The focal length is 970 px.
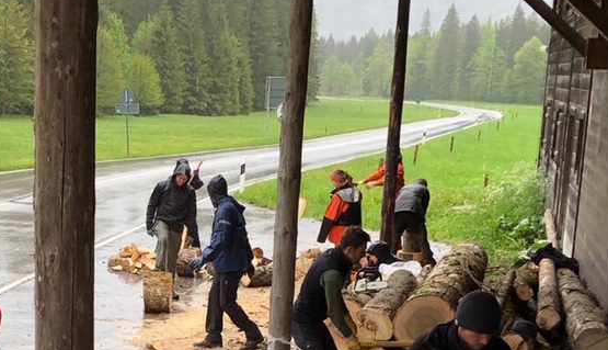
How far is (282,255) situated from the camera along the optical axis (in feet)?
24.2

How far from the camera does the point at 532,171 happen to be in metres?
25.9

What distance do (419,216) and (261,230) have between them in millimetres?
4656

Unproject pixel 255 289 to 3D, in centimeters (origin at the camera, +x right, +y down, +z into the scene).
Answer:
(-75, 179, 1520)

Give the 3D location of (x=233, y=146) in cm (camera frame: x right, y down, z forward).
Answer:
(-352, -141, 4874)

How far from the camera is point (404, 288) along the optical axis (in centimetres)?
1164

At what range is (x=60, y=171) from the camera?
337 centimetres

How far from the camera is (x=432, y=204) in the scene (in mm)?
27805

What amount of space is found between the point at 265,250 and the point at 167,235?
13.6 feet

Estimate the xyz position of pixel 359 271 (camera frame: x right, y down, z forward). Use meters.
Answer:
(0.70, 1.24, 12.57)

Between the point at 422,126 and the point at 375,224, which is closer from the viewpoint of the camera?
the point at 375,224

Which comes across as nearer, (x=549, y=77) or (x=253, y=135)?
(x=549, y=77)

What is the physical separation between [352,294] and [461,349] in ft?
19.0

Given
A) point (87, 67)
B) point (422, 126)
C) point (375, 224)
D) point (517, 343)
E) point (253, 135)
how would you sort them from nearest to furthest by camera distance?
point (87, 67)
point (517, 343)
point (375, 224)
point (253, 135)
point (422, 126)

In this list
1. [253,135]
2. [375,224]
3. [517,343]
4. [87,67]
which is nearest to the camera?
[87,67]

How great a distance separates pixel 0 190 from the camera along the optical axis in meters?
25.6

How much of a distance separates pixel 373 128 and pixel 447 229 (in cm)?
5399

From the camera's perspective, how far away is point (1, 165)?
33.5 meters

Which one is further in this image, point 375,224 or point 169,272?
point 375,224

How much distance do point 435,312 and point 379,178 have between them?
27.1ft

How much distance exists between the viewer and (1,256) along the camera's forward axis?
15843mm

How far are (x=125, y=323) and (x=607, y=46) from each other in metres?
6.81

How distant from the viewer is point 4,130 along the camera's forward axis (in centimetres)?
5670
